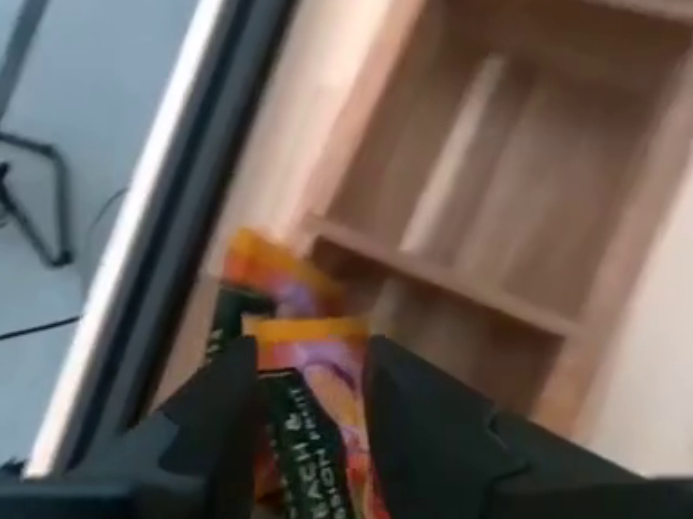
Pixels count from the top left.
is the spot at <66, 56> more distant from the lens than the spot at <326, 395>
A: Yes
B: No
A
please estimate depth for the spot at <160, 393>
A: 69 millimeters
B: 192 millimeters
C: 137 millimeters
D: 97 millimeters
B
Who's closer to the camera, the spot at <578, 0> or the spot at <257, 165>?
A: the spot at <578, 0>
B: the spot at <257, 165>
A
